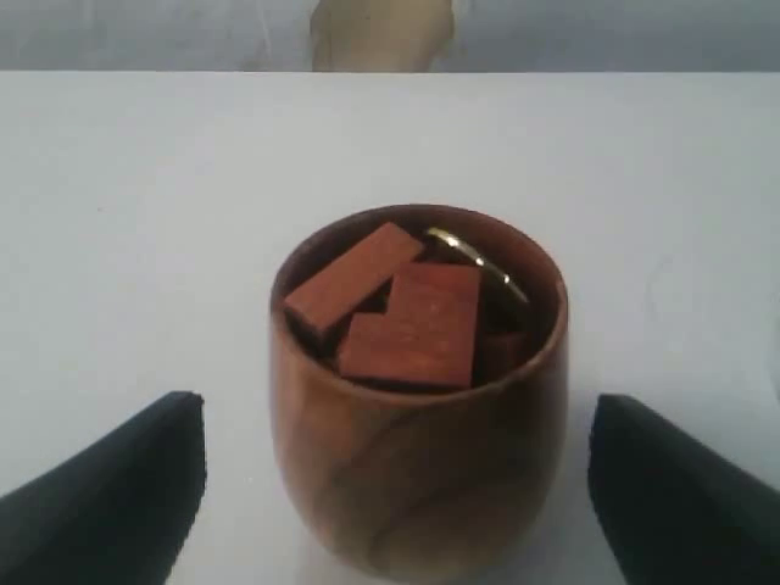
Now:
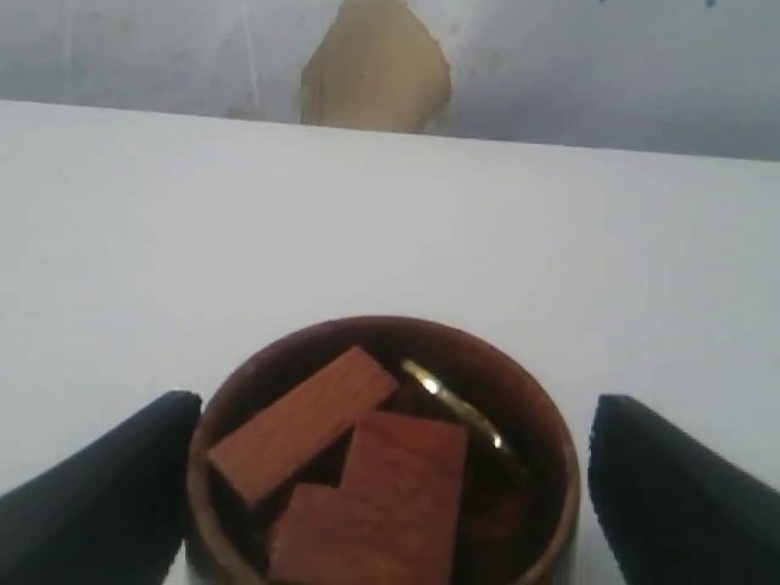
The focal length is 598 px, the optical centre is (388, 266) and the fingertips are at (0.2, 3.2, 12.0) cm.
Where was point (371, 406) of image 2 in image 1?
[404, 260]
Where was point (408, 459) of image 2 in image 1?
[435, 293]
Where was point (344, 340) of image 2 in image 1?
[380, 218]
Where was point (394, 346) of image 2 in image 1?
[419, 223]
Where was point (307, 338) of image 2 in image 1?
[348, 223]
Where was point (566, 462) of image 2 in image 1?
[558, 292]
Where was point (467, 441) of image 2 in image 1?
[480, 279]
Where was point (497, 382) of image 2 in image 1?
[504, 244]
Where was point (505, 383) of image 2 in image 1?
[510, 245]
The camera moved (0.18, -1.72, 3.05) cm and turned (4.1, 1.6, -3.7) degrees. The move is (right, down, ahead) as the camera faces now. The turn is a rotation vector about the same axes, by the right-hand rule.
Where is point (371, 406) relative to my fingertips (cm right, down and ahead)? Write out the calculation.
Match in image 1: (404, 260)
Lens distortion: small
Without the rotation = (404, 260) rotated by (-4.1, -1.6, 3.7) degrees = (386, 303)
Shift in y = 303 - 406 = -103 px
Pixels from centre = 303 - 266 = 37 px
Depth = (focal length × move down - pixels from centre × move ahead) / shift = (598 × (-1.72) - 37 × 3.05) / (-103) = (-1028.56 - 112.85) / (-103) = -1141.41 / (-103) = 11.1 cm
Right of the camera = (x - centre x) × depth / focal length = (371 - 388) × 11.1 / 598 = -0.3 cm
Down from the camera = (y - centre y) × depth / focal length = (406 - 266) × 11.1 / 598 = 2.6 cm
Offset = (right, down, depth) - fingertips = (-0.3, 2.6, 11.1) - (0.2, 3.2, 12.0) = (-0.5, -0.6, -0.9) cm
Between the fingers? yes
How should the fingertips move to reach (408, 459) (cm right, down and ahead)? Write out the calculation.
Match in image 1: (435, 293)
Lens distortion: small
Without the rotation = (435, 293) rotated by (-4.1, -1.6, 3.7) degrees = (415, 338)
Shift in y = 338 - 459 = -121 px
Pixels from centre = 338 - 266 = 72 px
Depth = (focal length × move down - pixels from centre × move ahead) / shift = (598 × (-1.72) - 72 × 3.05) / (-121) = (-1028.56 - 219.6) / (-121) = -1248.16 / (-121) = 10.3 cm
Right of the camera = (x - centre x) × depth / focal length = (408 - 388) × 10.3 / 598 = 0.3 cm
Down from the camera = (y - centre y) × depth / focal length = (459 - 266) × 10.3 / 598 = 3.3 cm
Offset = (right, down, depth) - fingertips = (0.3, 3.3, 10.3) - (0.2, 3.2, 12.0) = (0.1, 0.1, -1.7) cm
Between the fingers? yes
